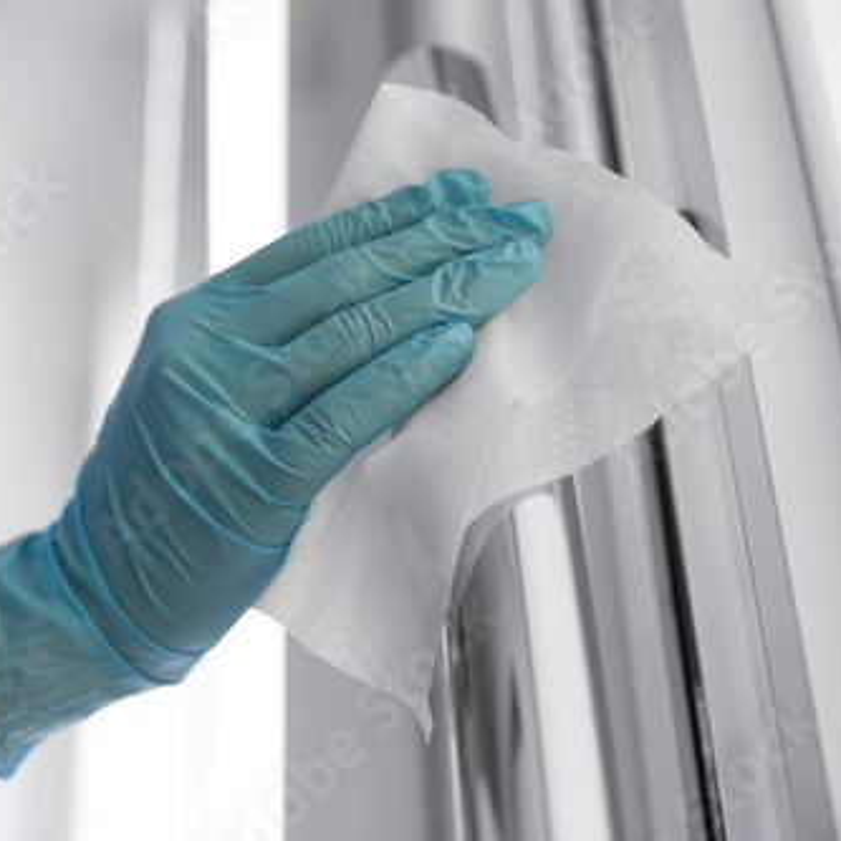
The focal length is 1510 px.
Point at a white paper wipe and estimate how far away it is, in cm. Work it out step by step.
Location: (513, 385)
Endpoints: (337, 662), (625, 183)
Size in pixels = sqrt((625 - 337)^2 + (662 - 183)^2) = 559 px
Physical size ≈ 14.9 cm
Distance = focal length * physical size / size in pixels = 1510 * 14.9 / 559 = 40.2 cm
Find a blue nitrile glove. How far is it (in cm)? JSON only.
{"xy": [218, 455], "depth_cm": 45.3}
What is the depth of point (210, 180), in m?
0.629
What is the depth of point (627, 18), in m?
0.457
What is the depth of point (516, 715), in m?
0.393
